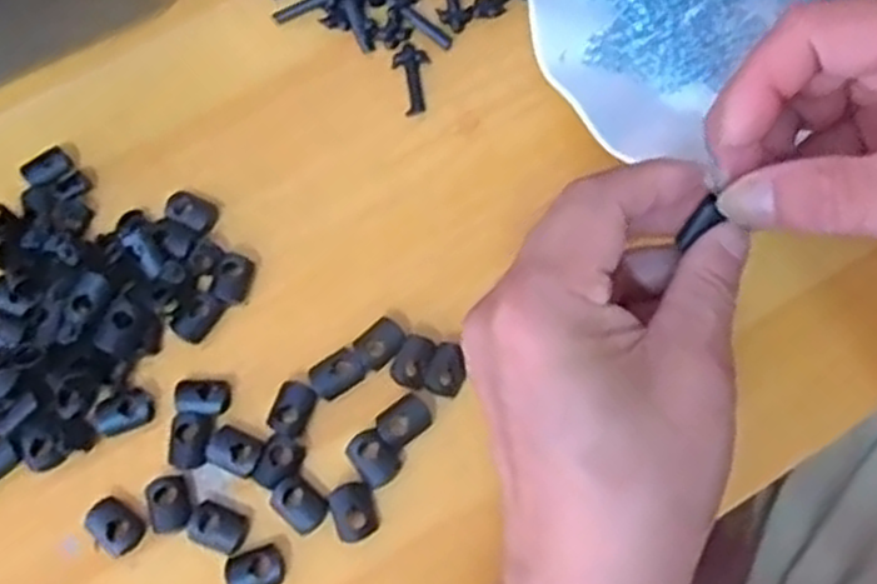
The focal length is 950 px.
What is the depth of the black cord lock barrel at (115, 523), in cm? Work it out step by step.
Opposite edges: (91, 507), (137, 545)
Actual size ≈ 2.2 cm
Size in pixels = √((137 − 91)² + (545 − 507)²) = 60 px
Distance = focal length × actual size ÷ size in pixels = 950 × 2.2 ÷ 60 = 34.8 cm
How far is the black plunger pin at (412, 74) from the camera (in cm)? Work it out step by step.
Opposite edges: (404, 43), (424, 111)
Actual size ≈ 3.2 cm
Size in pixels = √((424 − 404)² + (111 − 43)²) = 71 px
Distance = focal length × actual size ÷ size in pixels = 950 × 3.2 ÷ 71 = 42.8 cm
